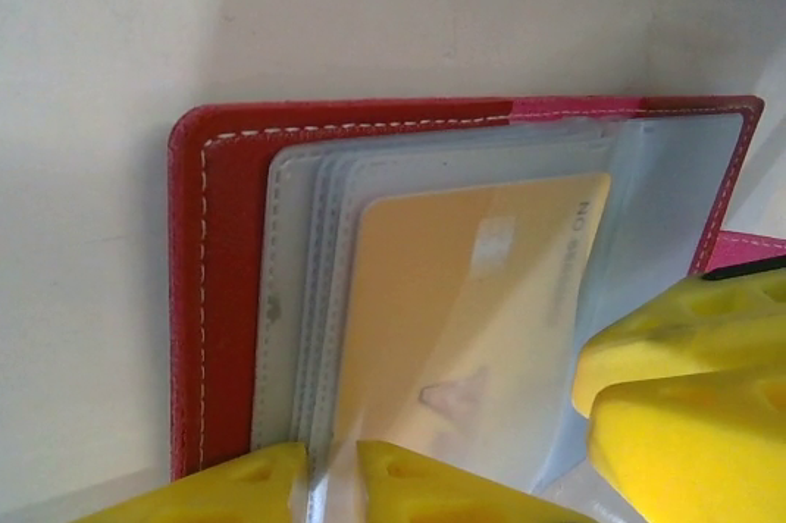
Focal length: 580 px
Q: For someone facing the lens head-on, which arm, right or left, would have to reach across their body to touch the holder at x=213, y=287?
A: Left.
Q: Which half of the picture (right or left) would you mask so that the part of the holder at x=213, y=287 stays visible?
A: Right.
